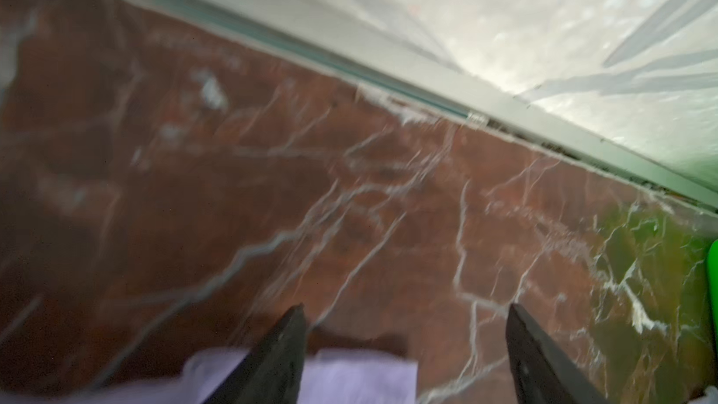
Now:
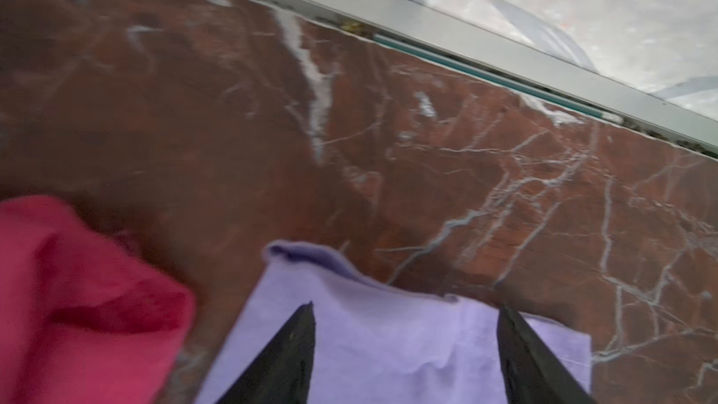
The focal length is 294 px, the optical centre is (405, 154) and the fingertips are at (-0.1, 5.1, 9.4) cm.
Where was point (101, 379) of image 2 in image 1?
out of view
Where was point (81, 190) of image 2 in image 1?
out of view
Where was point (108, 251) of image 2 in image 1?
out of view
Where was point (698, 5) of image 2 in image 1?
out of view
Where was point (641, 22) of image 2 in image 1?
[489, 13]
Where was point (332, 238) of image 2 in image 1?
[4, 297]
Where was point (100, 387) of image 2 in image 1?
out of view
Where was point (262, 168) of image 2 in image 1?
out of view
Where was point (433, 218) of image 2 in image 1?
[218, 247]
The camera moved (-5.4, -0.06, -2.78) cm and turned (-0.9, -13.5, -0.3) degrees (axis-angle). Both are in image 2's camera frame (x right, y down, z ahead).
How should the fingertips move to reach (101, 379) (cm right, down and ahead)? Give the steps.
Match in image 1: out of view, so can't triangulate
Depth ≈ 8.8 cm
Right of the camera ≈ -9.1 cm
Down from the camera ≈ 6.3 cm
Offset = (right, down, depth) - fingertips = (-9.1, 6.3, 8.8) - (-0.1, 5.1, 9.4) = (-9.0, 1.2, -0.6) cm
Between the fingers? no
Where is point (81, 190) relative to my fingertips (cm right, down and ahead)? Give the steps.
Match in image 1: out of view, so can't triangulate
Depth ≈ 10.5 cm
Right of the camera = (x - centre x) * depth / focal length = (81 - 405) * 10.5 / 294 = -11.6 cm
Down from the camera = (y - centre y) * depth / focal length = (190 - 154) * 10.5 / 294 = 1.3 cm
Offset = (right, down, depth) - fingertips = (-11.6, 1.3, 10.5) - (-0.1, 5.1, 9.4) = (-11.5, -3.8, 1.1) cm
Between the fingers? no
